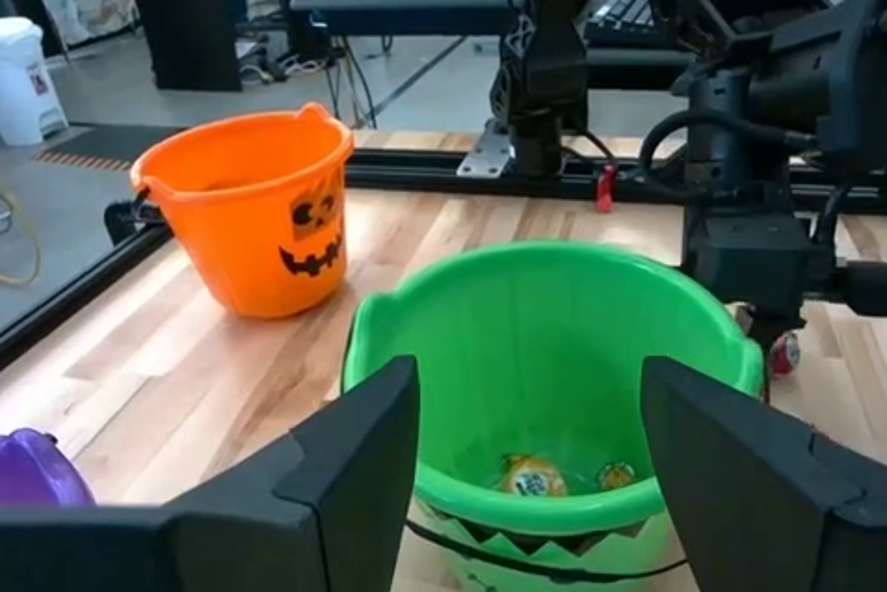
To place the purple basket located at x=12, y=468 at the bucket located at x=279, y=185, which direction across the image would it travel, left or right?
right

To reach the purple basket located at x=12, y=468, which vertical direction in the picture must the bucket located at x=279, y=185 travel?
down

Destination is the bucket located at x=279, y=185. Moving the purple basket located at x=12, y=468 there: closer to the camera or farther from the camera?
farther

